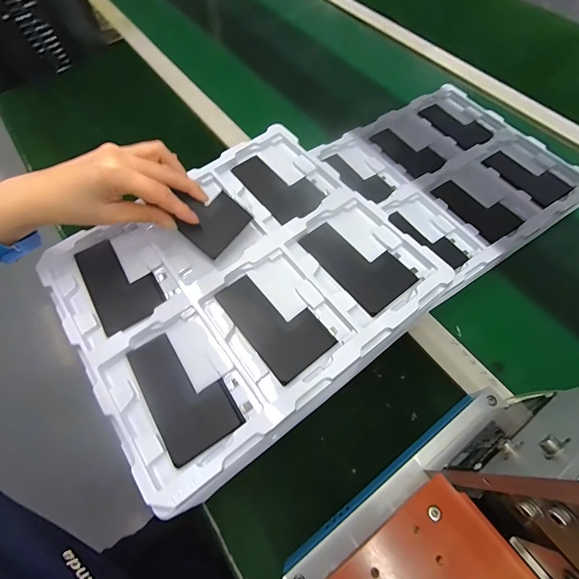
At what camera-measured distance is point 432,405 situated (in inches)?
14.94

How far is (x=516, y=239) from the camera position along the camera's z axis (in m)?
0.43

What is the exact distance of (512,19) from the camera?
2.174ft

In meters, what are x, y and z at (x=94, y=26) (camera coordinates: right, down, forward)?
(-0.413, -0.556, 0.694)

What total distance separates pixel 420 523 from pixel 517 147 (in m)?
0.52

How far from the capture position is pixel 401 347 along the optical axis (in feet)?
1.34

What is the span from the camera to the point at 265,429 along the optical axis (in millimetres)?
263

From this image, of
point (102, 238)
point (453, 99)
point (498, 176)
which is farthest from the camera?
point (453, 99)

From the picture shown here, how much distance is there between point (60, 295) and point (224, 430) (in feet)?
0.69

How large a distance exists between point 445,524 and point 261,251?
26.0cm

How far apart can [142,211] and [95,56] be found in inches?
27.63

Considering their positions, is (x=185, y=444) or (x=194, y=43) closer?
(x=185, y=444)

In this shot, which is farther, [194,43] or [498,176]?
[194,43]

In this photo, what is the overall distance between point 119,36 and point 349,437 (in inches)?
35.44

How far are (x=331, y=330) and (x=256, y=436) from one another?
109 millimetres

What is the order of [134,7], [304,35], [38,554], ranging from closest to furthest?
[38,554] < [304,35] < [134,7]

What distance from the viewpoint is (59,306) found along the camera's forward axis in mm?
318

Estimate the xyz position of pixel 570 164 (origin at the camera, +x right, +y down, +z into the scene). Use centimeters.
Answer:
(39.4, -17.5, 48.5)

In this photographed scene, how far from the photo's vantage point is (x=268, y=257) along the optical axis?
337 millimetres

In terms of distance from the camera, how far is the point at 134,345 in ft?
0.99

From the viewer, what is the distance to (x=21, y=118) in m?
0.71

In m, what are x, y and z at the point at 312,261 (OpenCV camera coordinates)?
(0.022, -0.028, 0.335)
